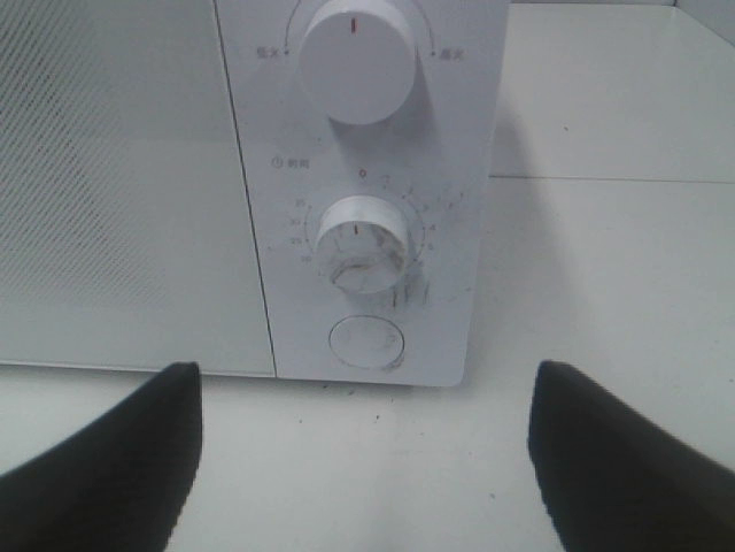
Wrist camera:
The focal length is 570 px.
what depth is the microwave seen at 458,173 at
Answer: around 21.5 cm
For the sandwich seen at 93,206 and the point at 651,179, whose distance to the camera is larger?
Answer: no sandwich in this image
